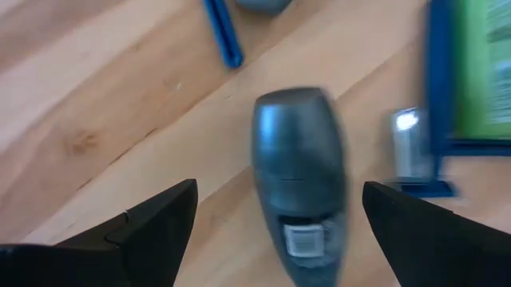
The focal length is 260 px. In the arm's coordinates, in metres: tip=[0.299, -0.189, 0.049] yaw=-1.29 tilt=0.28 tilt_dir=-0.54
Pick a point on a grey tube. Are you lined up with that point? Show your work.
Grey tube: at (299, 179)
Going straight down, the gripper lands at: (273, 182)
Error right in the picture ~ 0.011 m
Error up in the picture ~ 0.002 m
Picture right, in the arm's axes = (cos(yaw), sin(yaw)) = (cos(-1.29), sin(-1.29)) = (0.277, -0.961)
Picture up, in the arm's axes = (-sin(yaw), cos(yaw)) = (0.961, 0.277)
Move = error right * picture right + error up * picture up = 0.011 * (0.277, -0.961) + 0.002 * (0.961, 0.277) = (0.005, -0.010) m
Target = tip + move = (0.299, -0.189) + (0.005, -0.010) = (0.304, -0.199) m
Length of the move = sqrt(0.005**2 + (-0.010)**2) = 0.011 m
Lined up (within 0.02 m)? 0.011 < 0.02, so yes
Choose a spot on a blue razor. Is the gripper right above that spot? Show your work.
Blue razor: at (222, 33)
Going straight down, the gripper lands at: (273, 182)
Error right in the picture ~ -0.021 m
Error up in the picture ~ 0.073 m
Picture right, in the arm's axes = (cos(yaw), sin(yaw)) = (cos(-1.29), sin(-1.29)) = (0.277, -0.961)
Picture up, in the arm's axes = (-sin(yaw), cos(yaw)) = (0.961, 0.277)
Move = error right * picture right + error up * picture up = -0.021 * (0.277, -0.961) + 0.073 * (0.961, 0.277) = (0.064, 0.040) m
Target = tip + move = (0.299, -0.189) + (0.064, 0.040) = (0.363, -0.149) m
Length of the move = sqrt(0.064**2 + 0.040**2) = 0.075 m
Lined up (within 0.02 m)? 0.075 >= 0.02, so no
